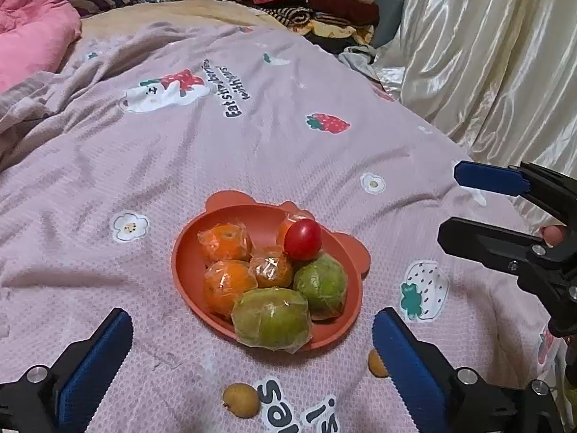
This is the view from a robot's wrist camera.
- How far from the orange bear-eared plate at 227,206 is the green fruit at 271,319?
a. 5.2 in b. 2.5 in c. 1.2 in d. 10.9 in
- a
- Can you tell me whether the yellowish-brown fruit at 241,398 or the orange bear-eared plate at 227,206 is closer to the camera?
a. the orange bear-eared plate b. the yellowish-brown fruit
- b
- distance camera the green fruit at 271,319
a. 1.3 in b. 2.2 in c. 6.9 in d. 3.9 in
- c
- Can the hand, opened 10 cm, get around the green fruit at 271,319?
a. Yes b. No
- a
